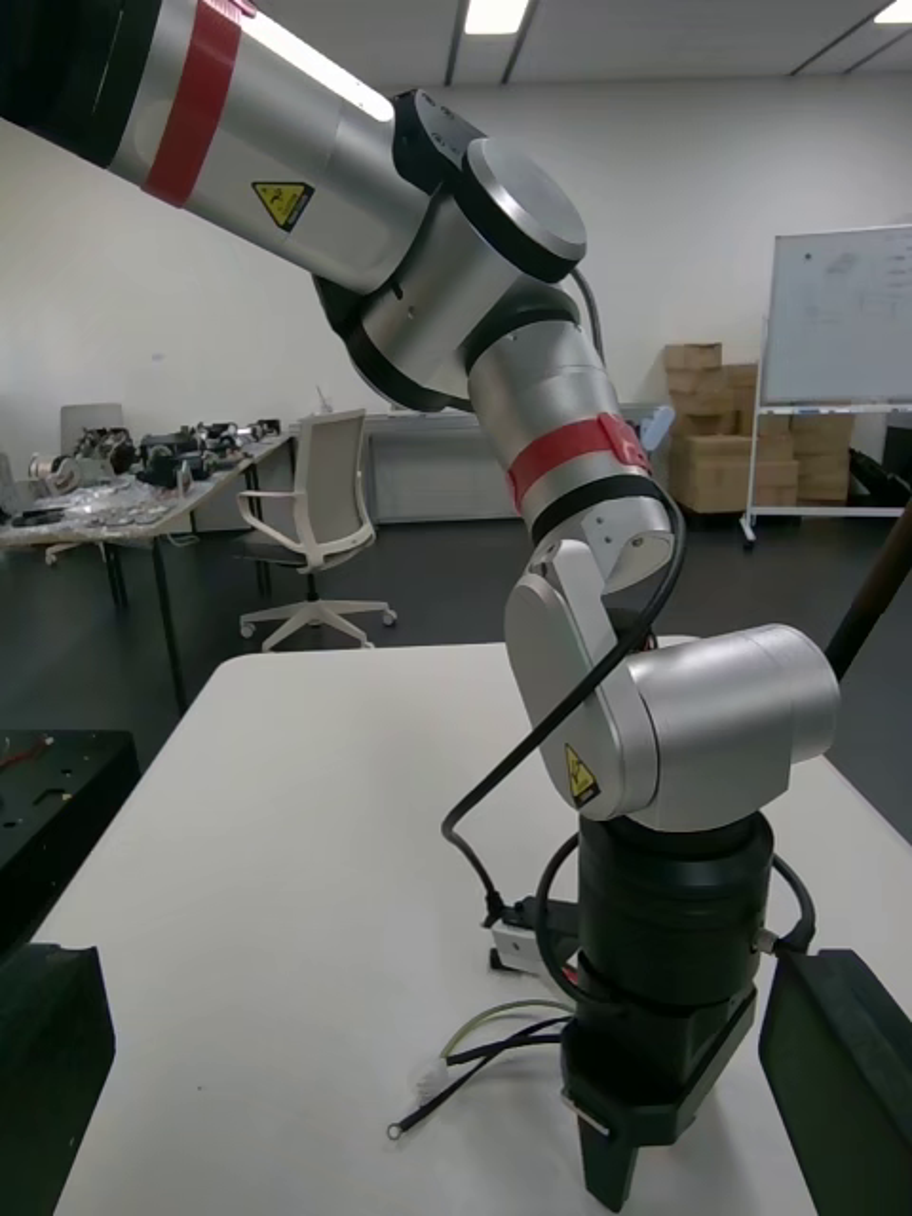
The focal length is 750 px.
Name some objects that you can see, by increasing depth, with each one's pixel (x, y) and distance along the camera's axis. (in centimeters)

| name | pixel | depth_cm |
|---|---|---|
| cluttered work table | [284, 926] | 58.2 |
| cluttered work table | [114, 513] | 260.0 |
| white office chair | [331, 521] | 307.6 |
| whiteboard | [840, 323] | 413.9 |
| brown cardboard box | [768, 424] | 459.4 |
| brown cardboard box | [827, 434] | 461.9 |
| brown cardboard box | [772, 447] | 463.2 |
| brown cardboard box | [745, 375] | 466.7 |
| brown cardboard box | [823, 477] | 471.6 |
| brown cardboard box | [743, 396] | 471.6 |
| brown cardboard box | [713, 380] | 474.4 |
| brown cardboard box | [719, 399] | 477.9 |
| brown cardboard box | [681, 356] | 478.5 |
| brown cardboard box | [684, 424] | 491.1 |

